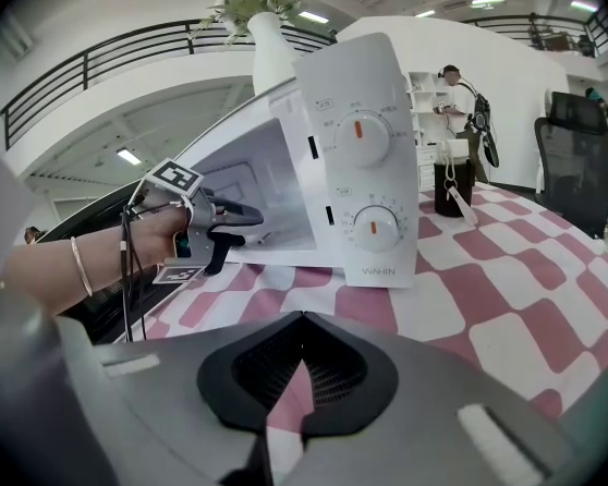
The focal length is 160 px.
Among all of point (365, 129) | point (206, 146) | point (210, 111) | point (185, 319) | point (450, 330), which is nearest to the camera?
point (365, 129)

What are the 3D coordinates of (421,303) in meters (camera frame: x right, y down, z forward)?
(0.137, 0.072, 0.164)

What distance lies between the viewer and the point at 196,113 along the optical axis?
198.7 cm

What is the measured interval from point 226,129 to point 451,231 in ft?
1.31

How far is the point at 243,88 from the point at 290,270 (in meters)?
3.04

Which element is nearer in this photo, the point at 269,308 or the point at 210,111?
the point at 269,308

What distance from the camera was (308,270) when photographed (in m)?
0.28

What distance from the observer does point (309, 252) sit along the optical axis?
0.24m

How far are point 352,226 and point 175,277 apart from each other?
0.20 m

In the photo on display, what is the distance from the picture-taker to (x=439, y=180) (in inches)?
10.43

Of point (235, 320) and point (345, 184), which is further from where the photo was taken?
point (235, 320)

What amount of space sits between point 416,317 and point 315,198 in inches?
7.01

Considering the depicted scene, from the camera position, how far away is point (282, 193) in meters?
0.50

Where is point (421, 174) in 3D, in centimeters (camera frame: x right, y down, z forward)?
(187.3, -107.8, 217.8)

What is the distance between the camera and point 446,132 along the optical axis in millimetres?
1888

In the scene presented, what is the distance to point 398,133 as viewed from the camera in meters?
0.10

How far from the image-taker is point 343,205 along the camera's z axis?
0.484 ft
